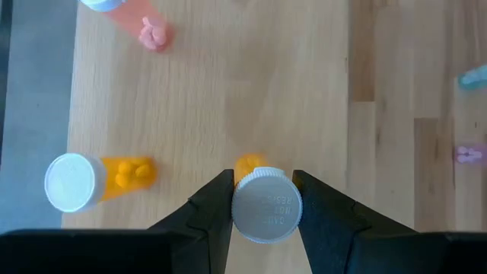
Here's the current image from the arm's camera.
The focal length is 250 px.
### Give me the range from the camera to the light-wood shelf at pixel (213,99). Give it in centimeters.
16.2 centimeters.

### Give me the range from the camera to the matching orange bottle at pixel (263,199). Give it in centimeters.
8.5 centimeters.

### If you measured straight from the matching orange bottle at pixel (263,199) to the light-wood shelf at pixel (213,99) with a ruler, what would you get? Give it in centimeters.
9.5 centimeters.

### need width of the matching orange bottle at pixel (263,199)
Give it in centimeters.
2.4 centimeters.

